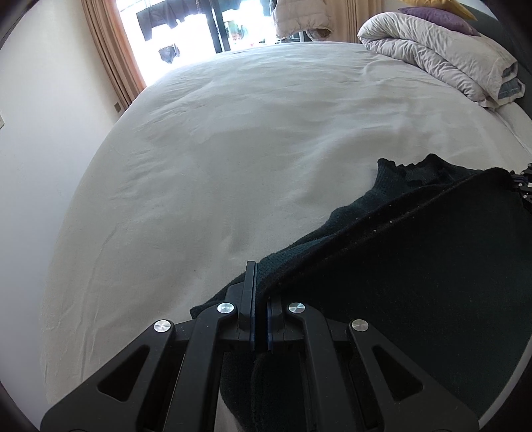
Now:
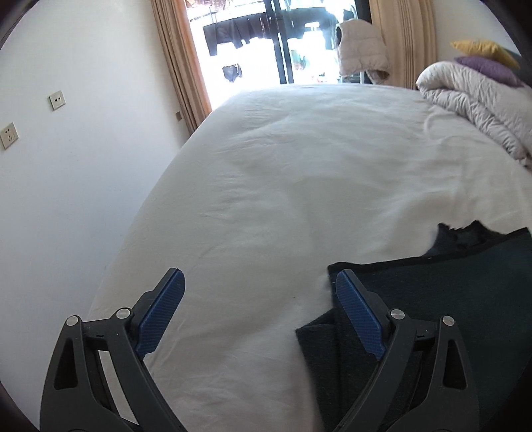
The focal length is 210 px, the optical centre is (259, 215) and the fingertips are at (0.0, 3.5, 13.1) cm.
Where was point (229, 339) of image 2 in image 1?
[136, 326]
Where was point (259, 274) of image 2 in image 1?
[158, 249]
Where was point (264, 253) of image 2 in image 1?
[163, 223]
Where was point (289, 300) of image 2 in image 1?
[190, 274]
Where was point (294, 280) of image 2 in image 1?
[193, 249]
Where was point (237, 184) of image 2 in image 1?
[146, 159]
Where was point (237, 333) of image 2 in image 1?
[142, 318]
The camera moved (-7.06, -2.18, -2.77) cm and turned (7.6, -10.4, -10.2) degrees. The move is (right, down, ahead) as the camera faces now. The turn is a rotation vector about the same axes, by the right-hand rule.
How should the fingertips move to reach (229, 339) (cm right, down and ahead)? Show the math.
Match in image 1: (136, 326)
Lens distortion: too large to triangulate
Depth ≈ 17.2 cm
Right of the camera ≈ -2.9 cm
Down from the camera ≈ 11.8 cm
From the fingertips = (right, down, depth) − fingertips = (-2.9, 11.8, 17.2) − (0.0, 3.5, 13.1) = (-2.9, 8.3, 4.1) cm
If I closed now, would that point be between the fingertips? no
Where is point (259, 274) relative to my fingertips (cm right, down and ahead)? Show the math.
Match in image 1: (158, 249)
Lens distortion: too large to triangulate
Depth ≈ 22.1 cm
Right of the camera ≈ 0.0 cm
Down from the camera ≈ 6.5 cm
From the fingertips = (right, down, depth) − fingertips = (0.0, 6.5, 22.1) − (0.0, 3.5, 13.1) = (0.0, 3.0, 9.0) cm
If I closed now, would that point be between the fingertips? no
